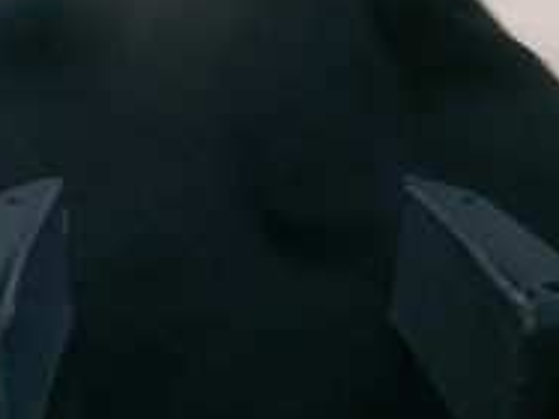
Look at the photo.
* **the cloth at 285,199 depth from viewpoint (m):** 0.160
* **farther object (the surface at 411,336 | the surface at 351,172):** surface at 351,172
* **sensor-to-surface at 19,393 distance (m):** 0.074
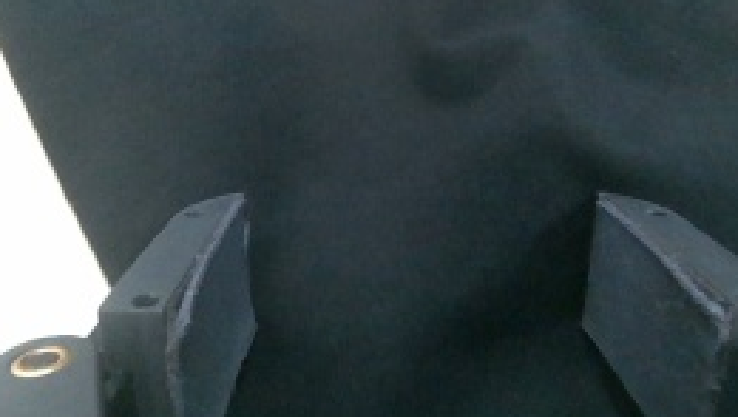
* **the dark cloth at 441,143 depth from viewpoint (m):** 0.116
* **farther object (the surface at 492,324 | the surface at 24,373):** surface at 492,324
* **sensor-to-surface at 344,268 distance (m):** 0.104
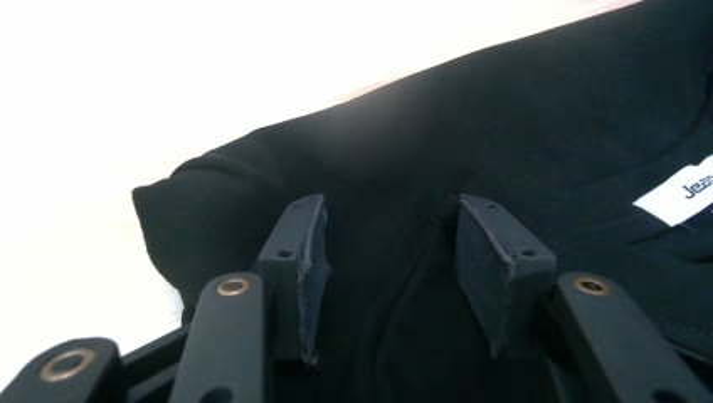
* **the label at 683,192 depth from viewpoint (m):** 0.150
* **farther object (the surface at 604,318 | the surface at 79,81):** surface at 79,81
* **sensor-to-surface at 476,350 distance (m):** 0.092
